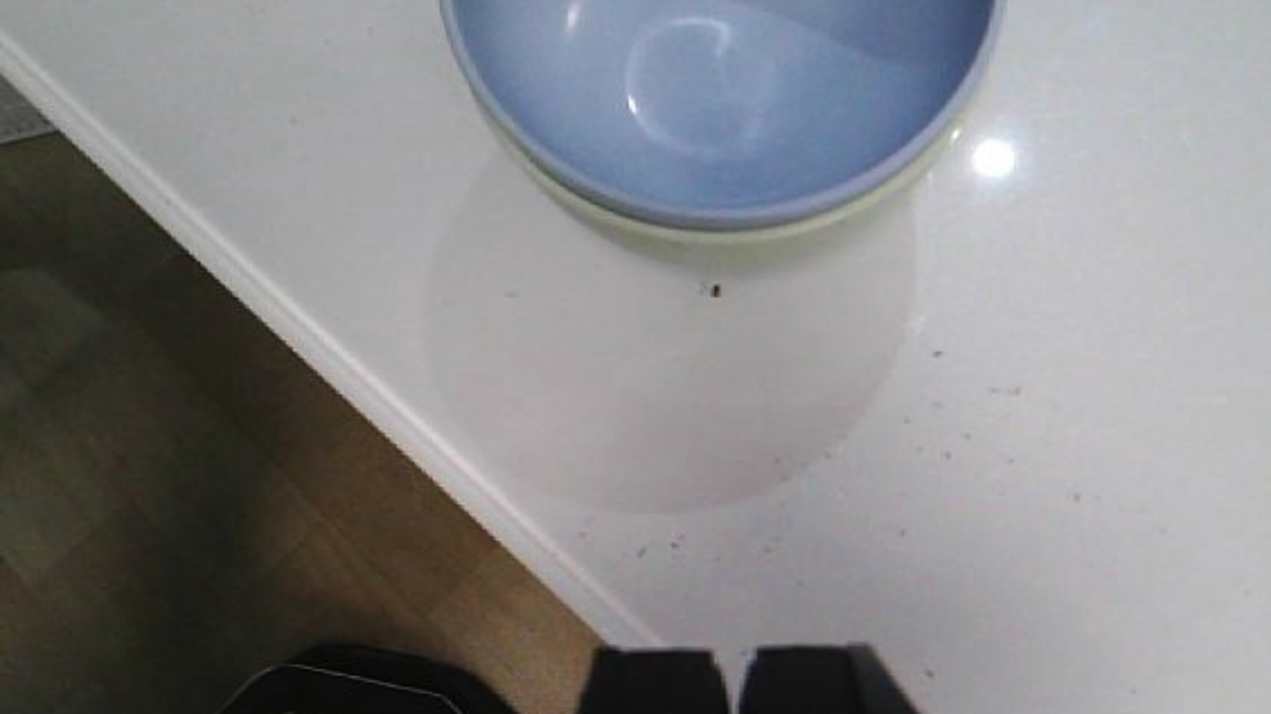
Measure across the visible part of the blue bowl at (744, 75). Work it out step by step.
Real span ≈ 12.2 cm
Edges: (465, 74), (974, 74)
Span in pixels = 974 - 465 = 509 px
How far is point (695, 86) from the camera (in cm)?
32.9
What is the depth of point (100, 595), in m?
1.079
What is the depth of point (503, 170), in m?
0.339
